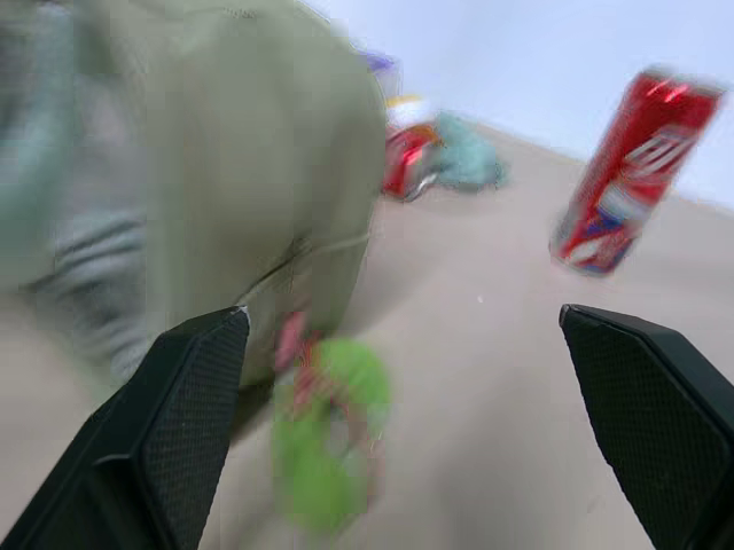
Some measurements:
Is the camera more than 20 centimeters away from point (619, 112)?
Yep.

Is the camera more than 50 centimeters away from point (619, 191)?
Nope.

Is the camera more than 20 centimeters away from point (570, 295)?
Yep.

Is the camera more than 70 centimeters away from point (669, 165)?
Nope.

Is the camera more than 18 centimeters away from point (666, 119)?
Yep.

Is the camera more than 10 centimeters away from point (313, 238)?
Yep.

